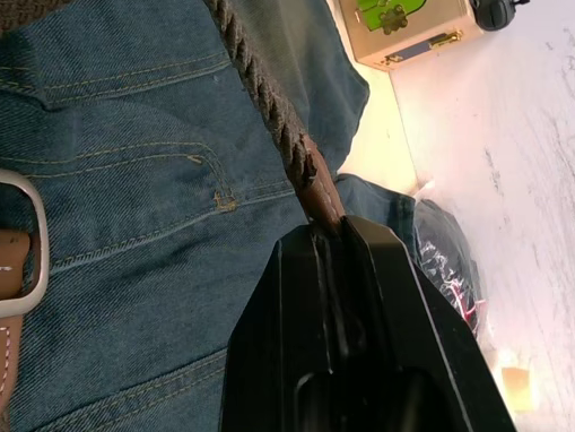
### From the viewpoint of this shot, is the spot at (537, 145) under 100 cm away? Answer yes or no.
yes

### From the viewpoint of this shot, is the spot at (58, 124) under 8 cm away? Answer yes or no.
no

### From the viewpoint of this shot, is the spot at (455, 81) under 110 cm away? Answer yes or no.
yes

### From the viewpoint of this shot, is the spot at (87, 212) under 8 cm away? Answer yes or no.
no

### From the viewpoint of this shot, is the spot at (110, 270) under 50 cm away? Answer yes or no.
yes

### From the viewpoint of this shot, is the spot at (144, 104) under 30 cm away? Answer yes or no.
yes

